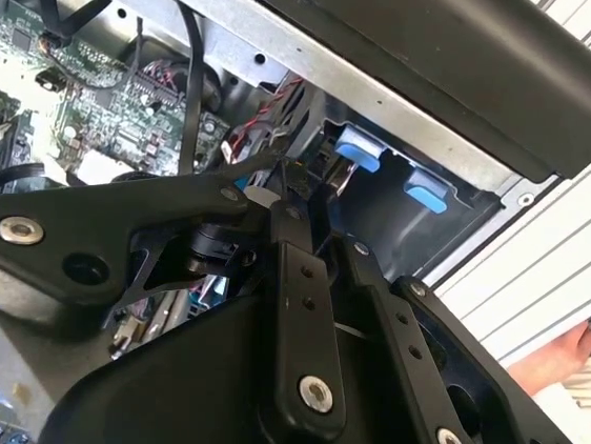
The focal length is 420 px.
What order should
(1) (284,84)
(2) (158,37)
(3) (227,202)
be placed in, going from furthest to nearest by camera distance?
(2) (158,37)
(1) (284,84)
(3) (227,202)

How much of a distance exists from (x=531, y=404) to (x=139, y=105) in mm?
277

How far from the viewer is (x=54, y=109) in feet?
0.94

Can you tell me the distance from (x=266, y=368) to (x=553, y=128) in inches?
4.31

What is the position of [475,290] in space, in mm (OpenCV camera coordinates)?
(171, 65, 398)

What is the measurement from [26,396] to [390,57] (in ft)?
0.36

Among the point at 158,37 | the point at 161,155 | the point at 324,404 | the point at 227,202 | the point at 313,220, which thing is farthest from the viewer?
the point at 161,155

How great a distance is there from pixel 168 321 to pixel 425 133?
0.22 meters

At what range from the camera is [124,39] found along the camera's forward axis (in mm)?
269

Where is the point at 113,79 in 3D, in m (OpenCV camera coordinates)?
(-0.123, -0.096, 0.273)

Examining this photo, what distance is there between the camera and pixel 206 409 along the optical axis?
0.06 meters

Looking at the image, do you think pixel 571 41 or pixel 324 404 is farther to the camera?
pixel 571 41

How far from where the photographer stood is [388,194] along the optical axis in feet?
0.72

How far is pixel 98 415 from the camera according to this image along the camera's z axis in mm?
54

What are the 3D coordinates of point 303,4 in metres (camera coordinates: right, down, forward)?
(0.002, -0.057, 0.107)

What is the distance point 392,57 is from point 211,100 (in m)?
0.19

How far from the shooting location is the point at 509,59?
11.3 centimetres

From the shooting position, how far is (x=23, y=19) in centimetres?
25.4

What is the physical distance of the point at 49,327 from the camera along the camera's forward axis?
2.50 inches

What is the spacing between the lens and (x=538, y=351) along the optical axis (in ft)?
1.86

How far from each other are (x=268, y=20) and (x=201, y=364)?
8.8 centimetres

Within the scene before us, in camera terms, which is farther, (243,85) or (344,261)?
(243,85)

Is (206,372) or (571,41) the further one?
(571,41)
